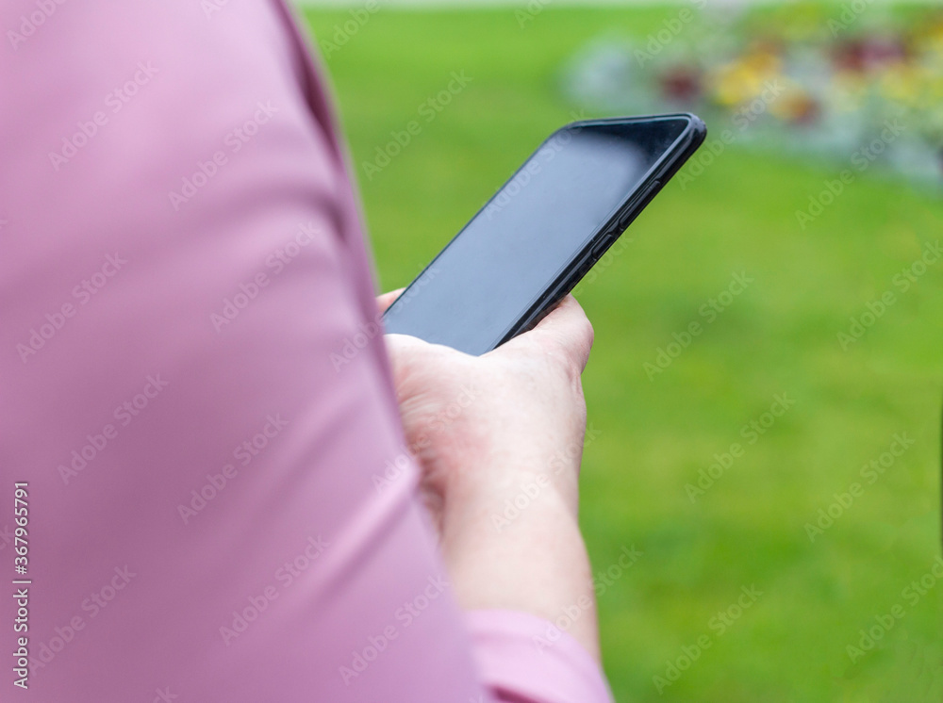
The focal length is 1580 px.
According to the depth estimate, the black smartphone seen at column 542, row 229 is 0.546 m from the camera.
